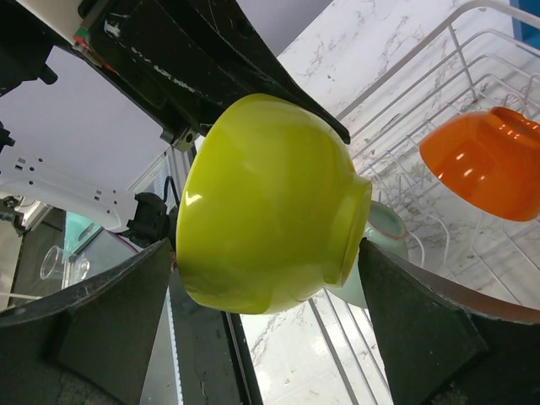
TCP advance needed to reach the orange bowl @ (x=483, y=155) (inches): 4.8
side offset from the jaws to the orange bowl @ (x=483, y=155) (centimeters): right: 17.8
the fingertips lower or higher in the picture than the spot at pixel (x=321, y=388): higher
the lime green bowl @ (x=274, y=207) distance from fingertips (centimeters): 3.1
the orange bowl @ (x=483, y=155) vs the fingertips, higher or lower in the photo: higher
